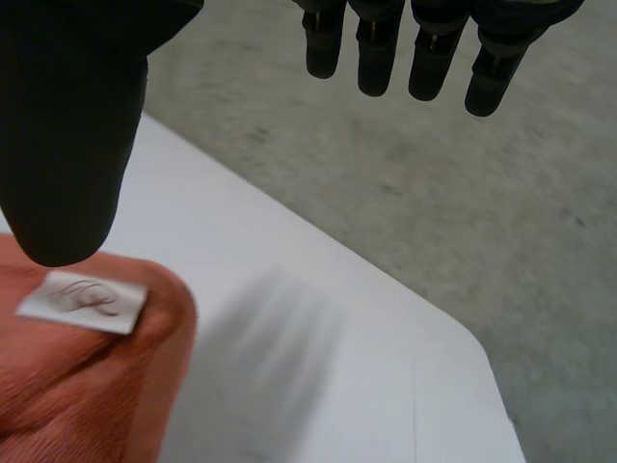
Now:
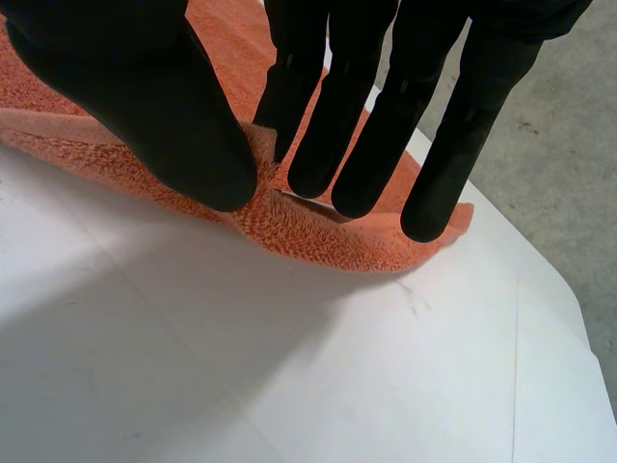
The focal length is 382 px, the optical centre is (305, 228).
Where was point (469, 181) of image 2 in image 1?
[353, 252]
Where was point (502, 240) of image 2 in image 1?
[393, 313]
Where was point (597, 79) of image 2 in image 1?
[435, 139]
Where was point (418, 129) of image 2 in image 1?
[291, 211]
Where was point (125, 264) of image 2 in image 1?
out of view
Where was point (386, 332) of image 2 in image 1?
out of view
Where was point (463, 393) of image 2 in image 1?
out of view
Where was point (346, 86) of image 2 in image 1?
out of view
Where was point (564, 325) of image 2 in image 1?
[472, 394]
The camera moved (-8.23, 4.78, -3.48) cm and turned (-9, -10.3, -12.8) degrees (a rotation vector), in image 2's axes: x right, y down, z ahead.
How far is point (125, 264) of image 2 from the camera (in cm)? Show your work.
In image 1: out of view, so can't triangulate
Depth by eye ~ 15.5 cm
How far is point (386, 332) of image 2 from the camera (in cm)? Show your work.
In image 1: out of view, so can't triangulate
Depth by eye ~ 22.7 cm
